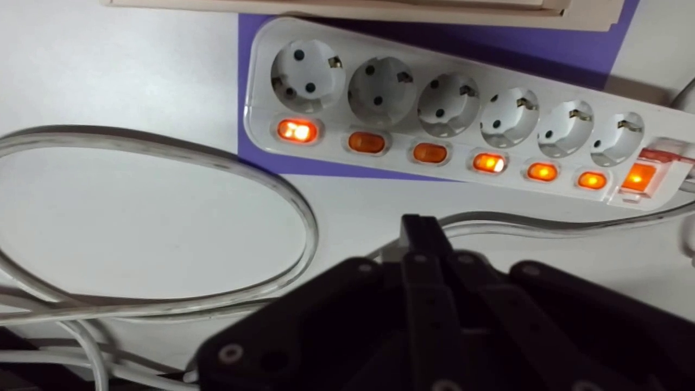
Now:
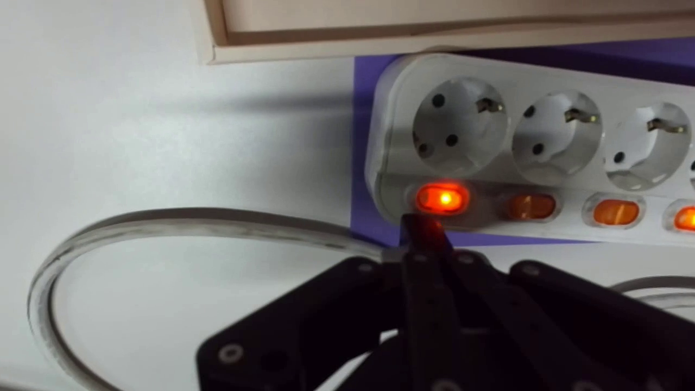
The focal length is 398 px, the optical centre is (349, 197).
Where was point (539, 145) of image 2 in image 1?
[379, 98]
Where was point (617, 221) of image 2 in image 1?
[430, 160]
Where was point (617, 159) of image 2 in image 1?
[438, 114]
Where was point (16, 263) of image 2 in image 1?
out of view
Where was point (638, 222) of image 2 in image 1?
[447, 162]
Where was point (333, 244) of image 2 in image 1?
[220, 164]
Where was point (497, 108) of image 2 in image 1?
[337, 65]
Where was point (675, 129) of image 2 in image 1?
[473, 94]
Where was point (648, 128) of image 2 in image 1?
[460, 92]
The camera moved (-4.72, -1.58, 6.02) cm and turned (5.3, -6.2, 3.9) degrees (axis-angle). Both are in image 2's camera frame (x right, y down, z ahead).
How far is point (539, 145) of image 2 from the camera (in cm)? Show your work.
In image 1: (379, 98)
Lens distortion: small
With the camera's turn undone = (379, 98) rotated by (-5.3, 6.2, -3.9) degrees = (416, 132)
Shift in x = 416 - 539 = -123 px
Pixels from centre = 416 - 349 = 67 px
Depth = (focal length · move right - pixels from centre · move ahead) / shift = (398 · (-4.72) - 67 · 6.02) / (-123) = (-1878.56 - 403.34) / (-123) = -2281.9 / (-123) = 18.6 cm
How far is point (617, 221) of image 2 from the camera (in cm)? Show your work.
In image 1: (430, 160)
Lens distortion: small
With the camera's turn undone = (430, 160) rotated by (-5.3, 6.2, -3.9) degrees = (474, 189)
Shift in x = 474 - 617 = -143 px
Pixels from centre = 474 - 349 = 125 px
Depth = (focal length · move right - pixels from centre · move ahead) / shift = (398 · (-4.72) - 125 · 6.02) / (-143) = (-1878.56 - 752.5) / (-143) = -2631.06 / (-143) = 18.4 cm
